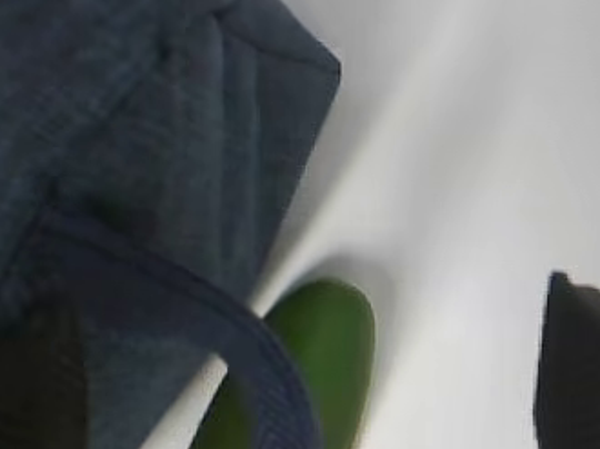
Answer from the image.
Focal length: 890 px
> how far is the cucumber at (x=322, y=320) away from the gripper tips
Answer in cm. Roughly is fine.
My estimate: 14 centimeters.
